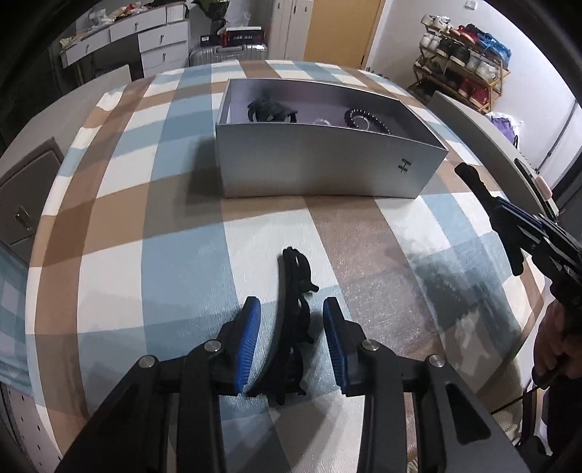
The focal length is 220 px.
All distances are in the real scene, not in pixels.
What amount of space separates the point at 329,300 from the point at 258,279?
0.150 feet

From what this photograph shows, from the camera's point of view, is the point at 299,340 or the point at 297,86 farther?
the point at 297,86

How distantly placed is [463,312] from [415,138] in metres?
0.168

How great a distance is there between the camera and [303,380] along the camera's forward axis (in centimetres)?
10.9

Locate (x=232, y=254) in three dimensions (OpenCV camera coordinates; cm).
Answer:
(-3.8, 0.4, 14.1)

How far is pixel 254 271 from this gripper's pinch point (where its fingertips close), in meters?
0.031

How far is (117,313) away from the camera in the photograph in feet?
0.354

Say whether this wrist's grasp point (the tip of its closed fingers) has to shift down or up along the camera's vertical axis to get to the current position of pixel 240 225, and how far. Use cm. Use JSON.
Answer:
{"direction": "up", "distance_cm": 5.1}

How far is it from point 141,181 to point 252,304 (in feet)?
0.505

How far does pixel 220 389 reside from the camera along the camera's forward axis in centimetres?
6.3

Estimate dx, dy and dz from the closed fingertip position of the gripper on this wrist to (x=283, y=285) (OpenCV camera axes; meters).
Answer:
(-0.005, -0.013, 0.005)

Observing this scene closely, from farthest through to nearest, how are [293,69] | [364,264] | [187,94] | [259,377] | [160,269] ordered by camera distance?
[293,69] → [187,94] → [364,264] → [160,269] → [259,377]

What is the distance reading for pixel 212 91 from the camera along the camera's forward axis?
0.265 meters

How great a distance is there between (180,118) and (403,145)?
247 mm

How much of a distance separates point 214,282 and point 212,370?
70mm

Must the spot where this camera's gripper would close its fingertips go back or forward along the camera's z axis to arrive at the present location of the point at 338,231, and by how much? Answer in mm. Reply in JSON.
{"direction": "forward", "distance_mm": 30}

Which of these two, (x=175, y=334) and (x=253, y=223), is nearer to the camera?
(x=175, y=334)

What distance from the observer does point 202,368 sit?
63 mm

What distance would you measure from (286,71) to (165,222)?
398 mm

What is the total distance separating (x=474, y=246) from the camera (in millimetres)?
179

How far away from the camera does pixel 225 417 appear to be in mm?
92

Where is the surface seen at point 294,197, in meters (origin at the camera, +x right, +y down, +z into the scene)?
(0.003, -0.040, 0.171)

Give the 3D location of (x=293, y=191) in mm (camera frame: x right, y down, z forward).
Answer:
(1, -44, 167)

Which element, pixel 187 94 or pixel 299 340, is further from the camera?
pixel 187 94

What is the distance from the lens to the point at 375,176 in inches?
6.35

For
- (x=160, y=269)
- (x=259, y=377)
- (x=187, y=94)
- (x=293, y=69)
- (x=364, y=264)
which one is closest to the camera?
(x=259, y=377)

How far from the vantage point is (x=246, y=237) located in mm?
149
